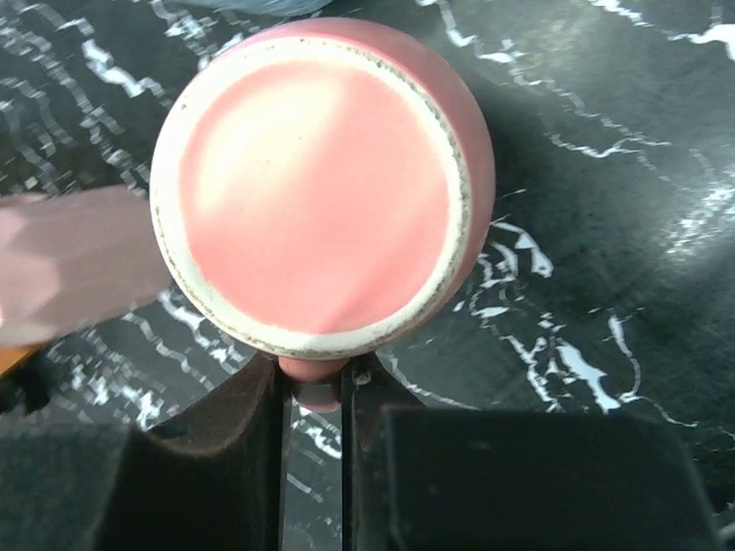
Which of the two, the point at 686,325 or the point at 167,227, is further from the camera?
the point at 686,325
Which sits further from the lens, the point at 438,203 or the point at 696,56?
the point at 696,56
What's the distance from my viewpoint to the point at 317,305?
89 mm
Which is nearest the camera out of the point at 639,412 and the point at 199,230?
the point at 199,230
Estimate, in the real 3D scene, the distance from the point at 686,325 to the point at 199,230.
209 mm
